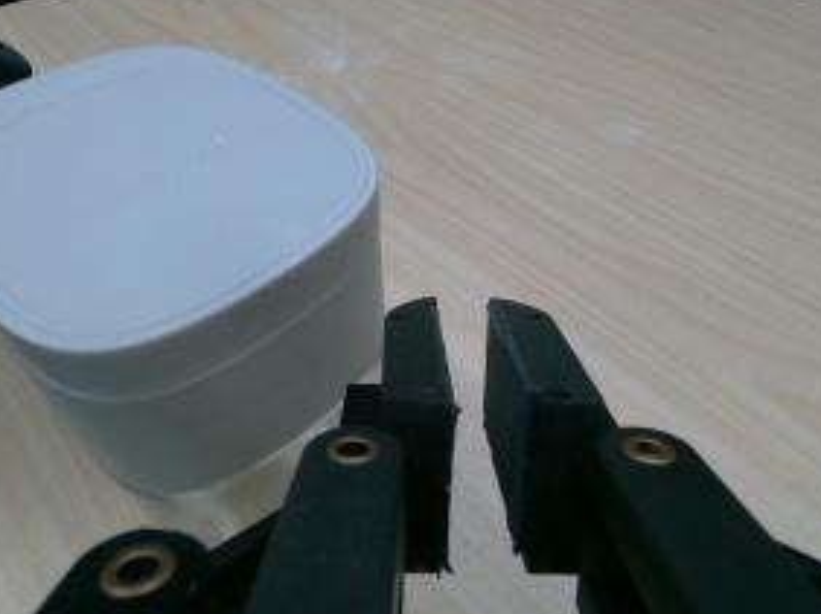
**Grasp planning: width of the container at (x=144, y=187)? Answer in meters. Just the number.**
0.072

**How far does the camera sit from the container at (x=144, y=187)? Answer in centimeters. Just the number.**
11.6

